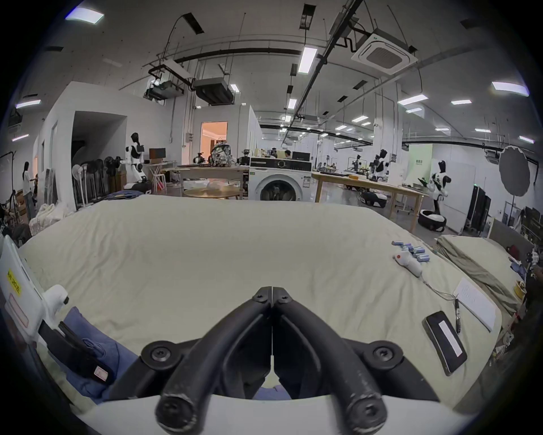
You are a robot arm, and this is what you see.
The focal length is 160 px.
- Point <379, 94> and point <201, 185>: which is further from the camera?
- point <379, 94>
- Point <223, 192> and point <388, 311>: which one is nearer to the camera?
- point <388, 311>
- Quick one: point <411, 219> nearer the lens than point <327, 253>? Yes or no?
- no
- What's the range from the camera to point <365, 224>?
- 0.73 m
- Work out how far point <411, 219> is from point <201, 185>.
- 4.49 m
- what's the real distance point <365, 224> to point <327, 253>
- 0.41 m
- How much distance lies between point <388, 311> and point <379, 94>, point to point?
- 7.84 m
